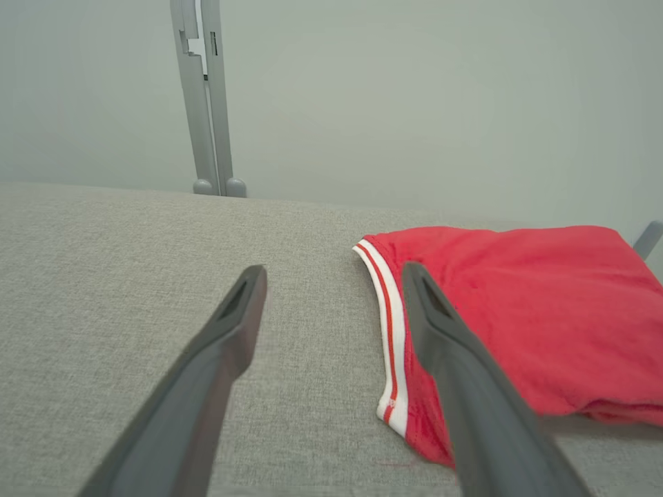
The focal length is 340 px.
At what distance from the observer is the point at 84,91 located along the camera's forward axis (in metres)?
0.60

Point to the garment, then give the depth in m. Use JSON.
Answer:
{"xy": [556, 311], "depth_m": 0.198}

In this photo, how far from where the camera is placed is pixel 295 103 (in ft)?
2.04

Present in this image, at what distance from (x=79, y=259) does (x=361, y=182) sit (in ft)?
1.76

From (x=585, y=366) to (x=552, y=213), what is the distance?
68.2 cm

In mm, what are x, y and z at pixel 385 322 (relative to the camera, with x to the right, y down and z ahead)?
(35, 49, 224)

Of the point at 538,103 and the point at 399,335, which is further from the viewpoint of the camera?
the point at 538,103

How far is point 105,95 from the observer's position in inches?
23.65

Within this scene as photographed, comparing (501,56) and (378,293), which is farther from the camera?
(501,56)

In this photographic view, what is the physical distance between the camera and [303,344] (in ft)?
0.72

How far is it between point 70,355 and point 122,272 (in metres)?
0.08

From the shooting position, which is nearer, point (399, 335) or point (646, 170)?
point (399, 335)

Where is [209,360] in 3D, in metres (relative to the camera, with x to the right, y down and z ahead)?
(-0.027, 0.025, 0.074)

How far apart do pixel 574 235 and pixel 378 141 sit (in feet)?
1.46

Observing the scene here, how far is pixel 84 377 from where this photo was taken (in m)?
0.19

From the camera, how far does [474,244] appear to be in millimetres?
250

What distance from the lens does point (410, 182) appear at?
27.72 inches

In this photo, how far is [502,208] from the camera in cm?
73.3
